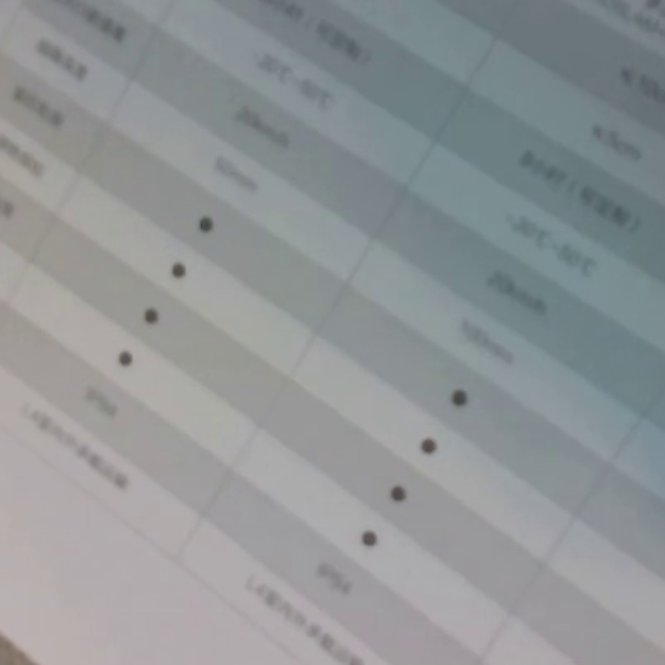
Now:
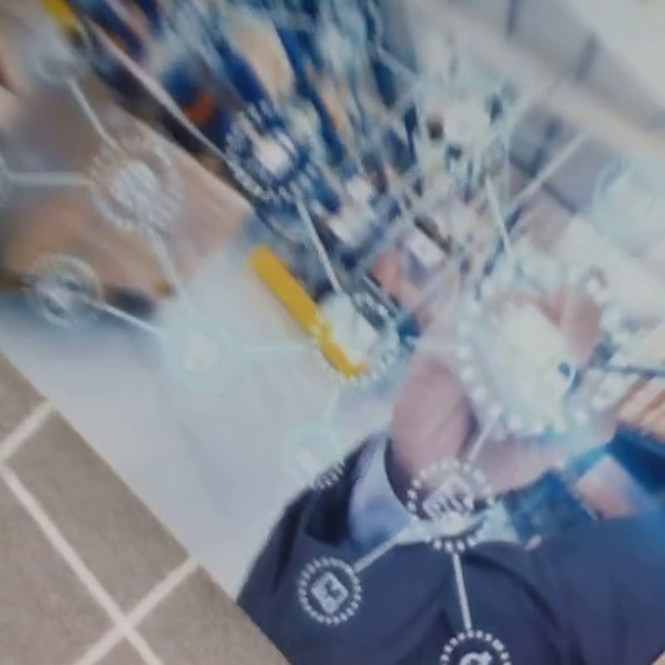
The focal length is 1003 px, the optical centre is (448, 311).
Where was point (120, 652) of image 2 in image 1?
out of view
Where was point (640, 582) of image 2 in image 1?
out of view
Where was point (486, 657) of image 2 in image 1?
out of view
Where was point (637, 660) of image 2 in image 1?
out of view
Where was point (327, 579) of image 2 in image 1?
out of view
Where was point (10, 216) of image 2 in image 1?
out of view
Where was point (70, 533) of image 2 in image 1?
out of view
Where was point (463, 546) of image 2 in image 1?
out of view
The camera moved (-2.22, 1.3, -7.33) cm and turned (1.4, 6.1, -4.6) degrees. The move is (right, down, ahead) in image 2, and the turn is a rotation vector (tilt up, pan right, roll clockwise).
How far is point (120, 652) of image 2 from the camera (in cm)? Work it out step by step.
Match in image 1: out of view, so can't triangulate
Estimated depth ~ 22.9 cm
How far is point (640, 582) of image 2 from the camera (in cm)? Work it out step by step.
Match in image 1: out of view, so can't triangulate
Estimated depth ~ 20.7 cm
